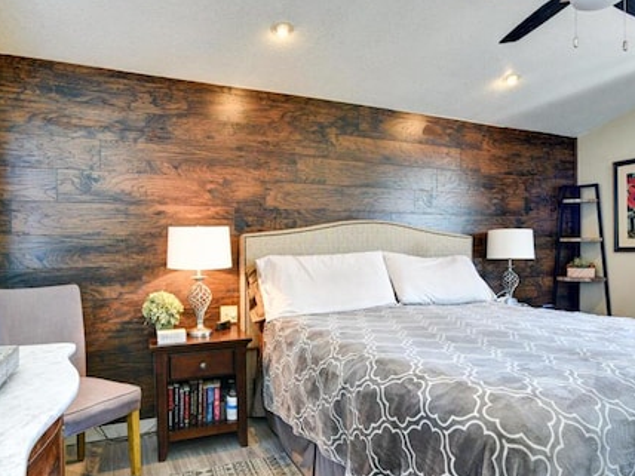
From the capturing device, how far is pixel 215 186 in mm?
3244

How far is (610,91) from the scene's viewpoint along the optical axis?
410cm

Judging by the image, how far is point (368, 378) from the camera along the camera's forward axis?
173 centimetres

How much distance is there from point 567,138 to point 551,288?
1.66 m

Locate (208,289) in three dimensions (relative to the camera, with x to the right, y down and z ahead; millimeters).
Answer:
(-756, 363, 3048)

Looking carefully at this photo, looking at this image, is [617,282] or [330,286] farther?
[617,282]

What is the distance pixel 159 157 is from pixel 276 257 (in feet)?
3.48

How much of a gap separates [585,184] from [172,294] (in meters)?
4.41

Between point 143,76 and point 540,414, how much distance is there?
120 inches

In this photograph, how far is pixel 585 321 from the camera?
2.58 meters

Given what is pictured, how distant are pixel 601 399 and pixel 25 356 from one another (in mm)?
1721

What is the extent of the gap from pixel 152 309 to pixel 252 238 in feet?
2.93

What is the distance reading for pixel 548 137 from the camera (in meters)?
4.80

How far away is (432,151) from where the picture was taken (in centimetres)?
417

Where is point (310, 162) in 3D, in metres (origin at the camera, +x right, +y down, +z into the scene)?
(-0.05, -0.61, 3.60)

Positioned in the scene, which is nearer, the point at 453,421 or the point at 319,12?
the point at 453,421

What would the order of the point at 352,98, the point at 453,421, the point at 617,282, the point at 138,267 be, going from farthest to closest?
the point at 617,282 > the point at 352,98 > the point at 138,267 > the point at 453,421

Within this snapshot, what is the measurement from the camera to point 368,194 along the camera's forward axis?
12.6 ft

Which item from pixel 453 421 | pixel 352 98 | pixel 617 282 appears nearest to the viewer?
pixel 453 421

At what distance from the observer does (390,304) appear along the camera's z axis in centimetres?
319

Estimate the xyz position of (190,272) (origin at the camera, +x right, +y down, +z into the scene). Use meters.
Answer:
(-0.91, 0.25, 3.16)

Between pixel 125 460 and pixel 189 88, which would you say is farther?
pixel 189 88

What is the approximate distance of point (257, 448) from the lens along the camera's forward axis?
2.71 m
